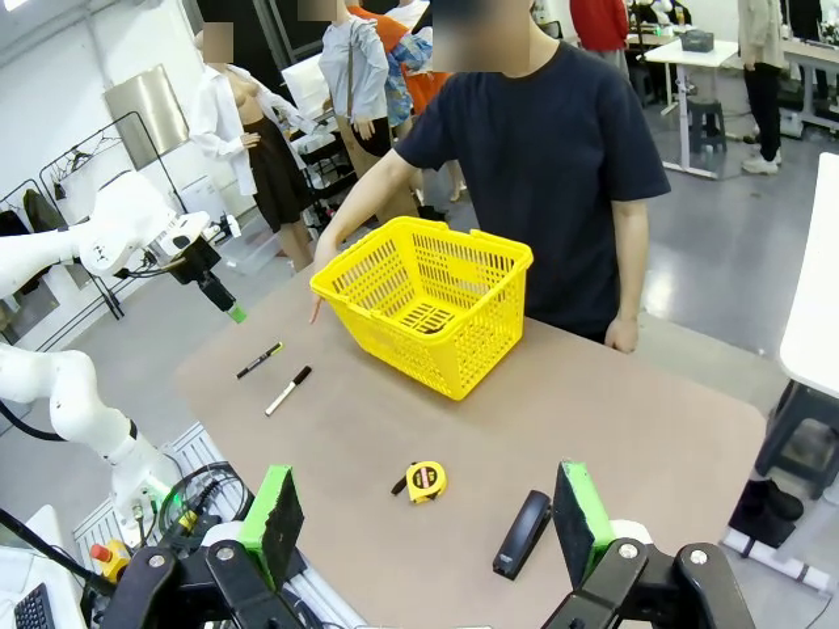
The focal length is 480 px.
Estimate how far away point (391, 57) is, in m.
2.341
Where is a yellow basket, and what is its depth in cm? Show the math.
Pixel: (429, 295)
Opposite edges: (352, 246), (518, 339)
Apparent span = sqrt((518 - 352)^2 + (339 - 246)^2) = 190 px
Real span: about 36.8 cm
Depth = focal length * real span / apparent span = 480 * 36.8 / 190 = 93.0 cm
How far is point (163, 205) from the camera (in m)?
0.697
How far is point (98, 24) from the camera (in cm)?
282.2
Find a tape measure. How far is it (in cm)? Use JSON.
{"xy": [426, 481], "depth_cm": 68.4}
